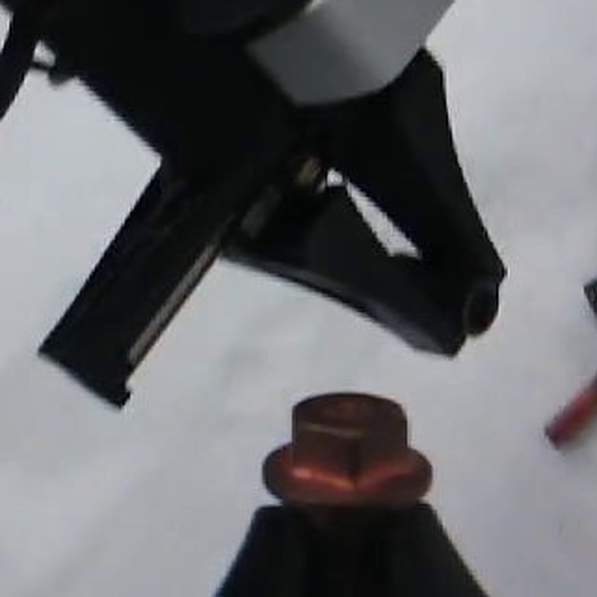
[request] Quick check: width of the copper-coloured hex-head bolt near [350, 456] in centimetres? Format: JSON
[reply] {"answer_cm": 1.7}
